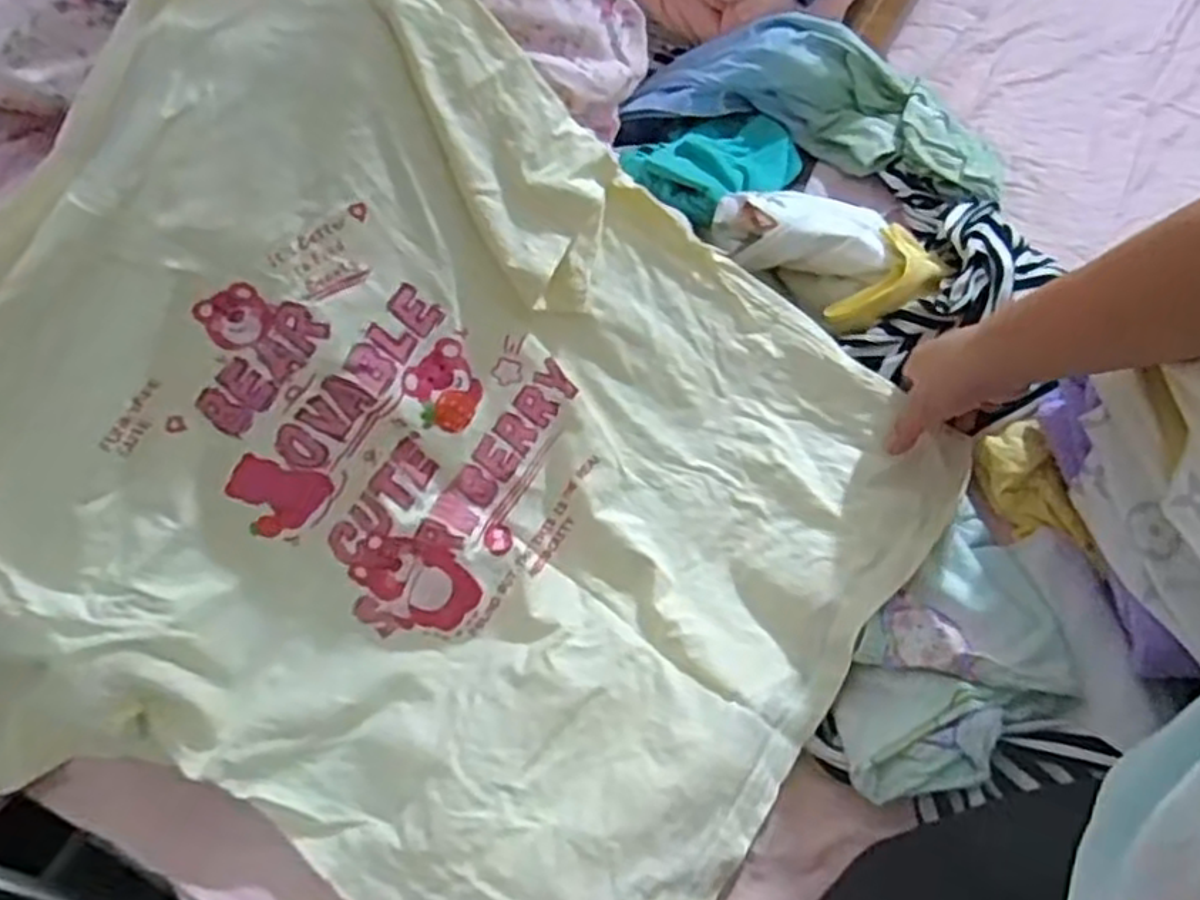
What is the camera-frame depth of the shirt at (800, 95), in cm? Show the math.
Edges: (620, 111), (1002, 176)
Actual span parallel to the image plane ≈ 37.3 cm
Span in pixels = sqrt((1002 - 620)^2 + (176 - 111)^2) = 387 px
Focal length ≈ 880 px
Distance from the camera = focal length * actual span / span in pixels = 880 * 37.3 / 387 = 84.8 cm
